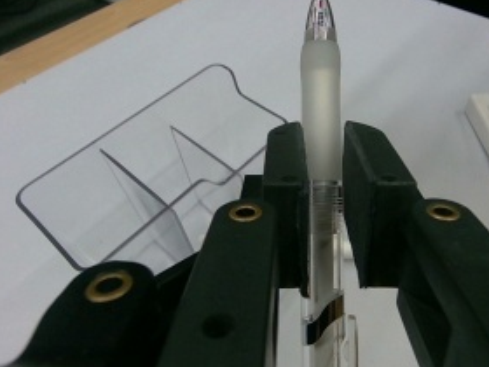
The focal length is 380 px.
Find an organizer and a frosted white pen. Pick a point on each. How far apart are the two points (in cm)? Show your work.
Organizer: at (123, 203), depth: about 21.7 cm
Frosted white pen: at (320, 304), depth: about 9.1 cm
Gap in the image plane: about 10.6 cm
Depth gap = 21.7 - 9.1 = 12.6 cm
Total distance = sqrt(gap in the image plane^2 + depth gap^2) = sqrt(10.6^2 + 12.6^2) = 16.5 cm
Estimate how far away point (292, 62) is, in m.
0.397
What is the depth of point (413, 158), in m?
0.316
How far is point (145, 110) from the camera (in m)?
0.207
